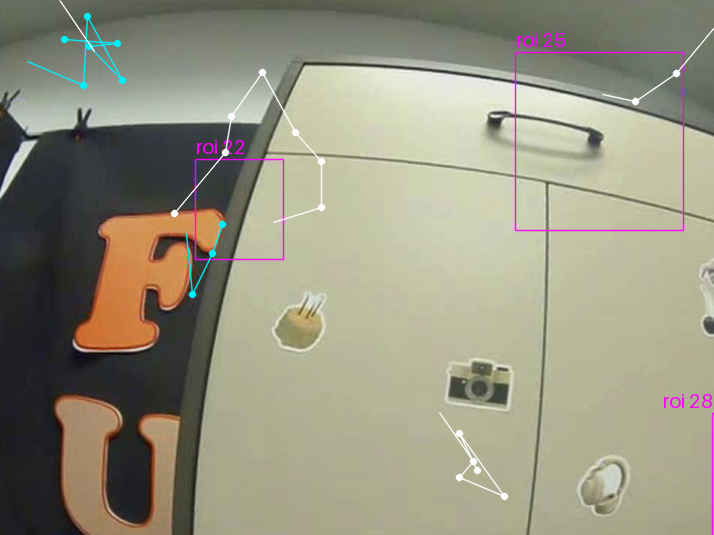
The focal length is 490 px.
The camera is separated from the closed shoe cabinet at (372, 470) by 30.8 cm.
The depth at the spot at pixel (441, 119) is 44.3 cm.
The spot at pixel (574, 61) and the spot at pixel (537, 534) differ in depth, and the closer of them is the spot at pixel (537, 534).
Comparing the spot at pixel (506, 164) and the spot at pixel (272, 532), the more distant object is the spot at pixel (506, 164).
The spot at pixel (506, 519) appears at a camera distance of 28.3 cm.
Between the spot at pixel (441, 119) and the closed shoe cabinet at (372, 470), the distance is 36.2 cm.
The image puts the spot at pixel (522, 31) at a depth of 181.6 cm.
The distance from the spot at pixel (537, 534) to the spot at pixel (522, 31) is 219.4 cm.
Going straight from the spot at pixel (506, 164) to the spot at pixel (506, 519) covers 34.3 cm.
